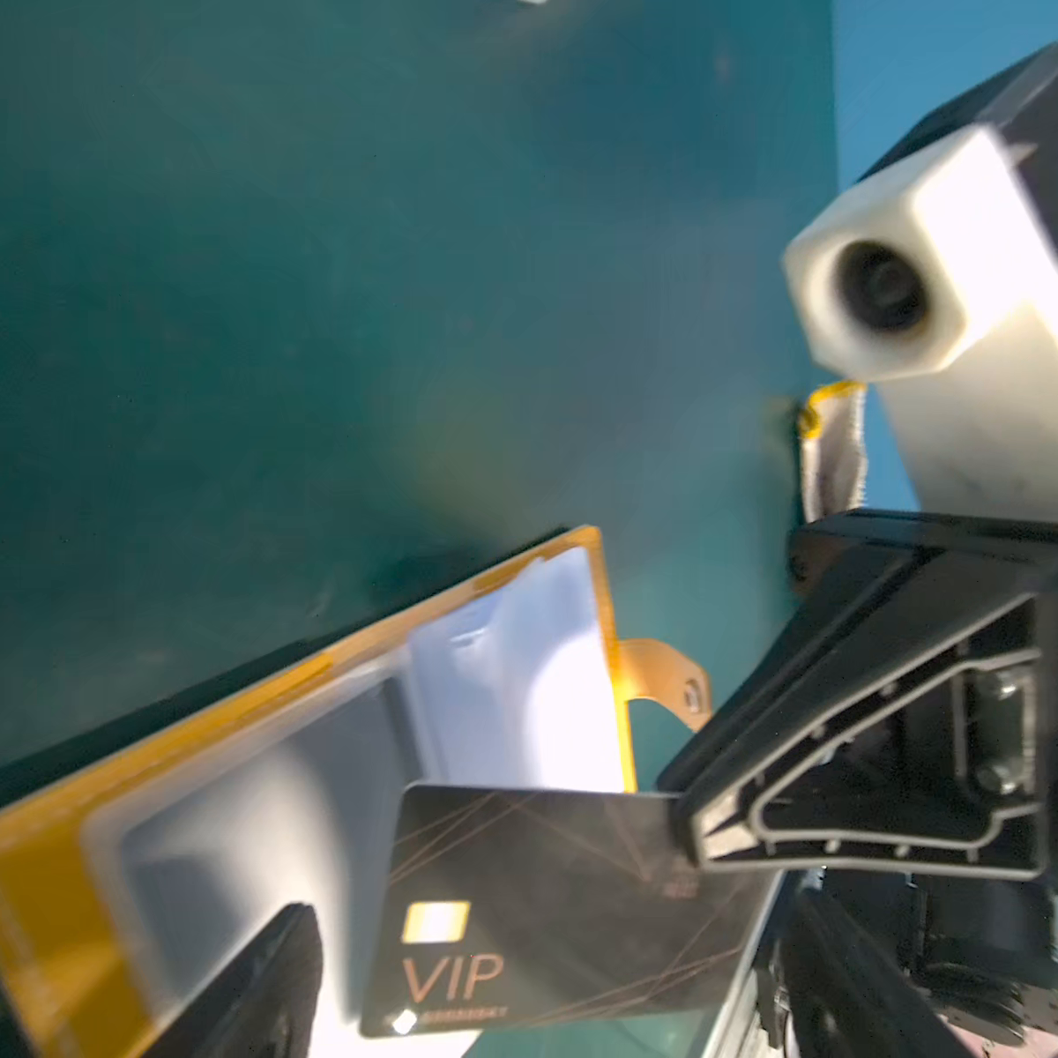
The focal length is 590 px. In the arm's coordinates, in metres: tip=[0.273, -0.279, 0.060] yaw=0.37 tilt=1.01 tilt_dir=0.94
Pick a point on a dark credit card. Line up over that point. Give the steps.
Dark credit card: at (555, 916)
Spot straight below the gripper: (435, 887)
Error right in the image ≈ 0.018 m
Error up in the image ≈ -0.008 m
Image right, in the arm's axes = (cos(yaw), sin(yaw)) = (cos(0.37), sin(0.37)) = (0.932, 0.362)
Image up, in the arm's axes = (-sin(yaw), cos(yaw)) = (-0.362, 0.932)
Move = error right * image right + error up * image up = 0.018 * (0.932, 0.362) + (-0.008) * (-0.362, 0.932) = (0.020, -0.001) m
New position = tip + move = (0.273, -0.279) + (0.020, -0.001) = (0.293, -0.280) m
Distance to move = sqrt(0.020^2 + (-0.001)^2) = 0.02002 m
Lined up before moving (within 0.02 m)? 0.02002 >= 0.02, so no
